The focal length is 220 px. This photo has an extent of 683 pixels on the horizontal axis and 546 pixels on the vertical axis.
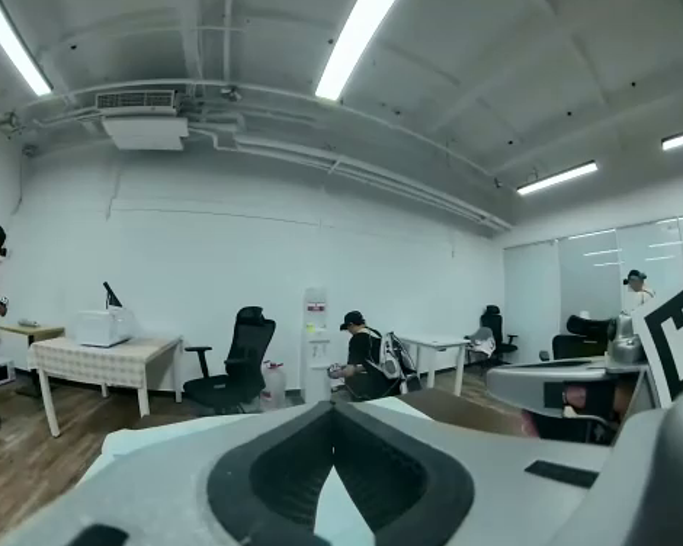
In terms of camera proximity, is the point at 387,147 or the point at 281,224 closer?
the point at 281,224

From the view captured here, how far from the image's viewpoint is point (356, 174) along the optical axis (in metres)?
2.57

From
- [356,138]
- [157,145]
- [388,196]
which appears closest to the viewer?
[157,145]

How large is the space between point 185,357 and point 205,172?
83.81 inches

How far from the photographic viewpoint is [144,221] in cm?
188.6

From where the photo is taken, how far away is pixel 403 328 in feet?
9.91

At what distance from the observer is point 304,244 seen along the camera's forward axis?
2.60 metres

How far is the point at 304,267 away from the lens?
256.3 centimetres

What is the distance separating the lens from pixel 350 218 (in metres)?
2.92

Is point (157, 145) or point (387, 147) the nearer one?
point (157, 145)

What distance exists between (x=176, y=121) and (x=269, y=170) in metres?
1.20

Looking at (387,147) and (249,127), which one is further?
(387,147)

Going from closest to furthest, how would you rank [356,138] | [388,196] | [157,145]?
[157,145]
[356,138]
[388,196]

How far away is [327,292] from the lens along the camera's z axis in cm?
263.4

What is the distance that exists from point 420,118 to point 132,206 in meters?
3.78

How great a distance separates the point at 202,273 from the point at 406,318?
2685 millimetres

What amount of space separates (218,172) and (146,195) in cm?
89.1

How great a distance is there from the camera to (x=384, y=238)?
3091 millimetres

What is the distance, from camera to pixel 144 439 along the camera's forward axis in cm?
34.3

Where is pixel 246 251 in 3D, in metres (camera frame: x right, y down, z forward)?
(-1.055, -0.247, 2.318)

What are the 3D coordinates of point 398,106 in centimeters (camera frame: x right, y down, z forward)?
(76.8, -219.9, 252.0)

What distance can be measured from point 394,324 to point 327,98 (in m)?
2.71

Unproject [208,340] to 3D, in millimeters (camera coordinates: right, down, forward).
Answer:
(-1403, 699, 2014)
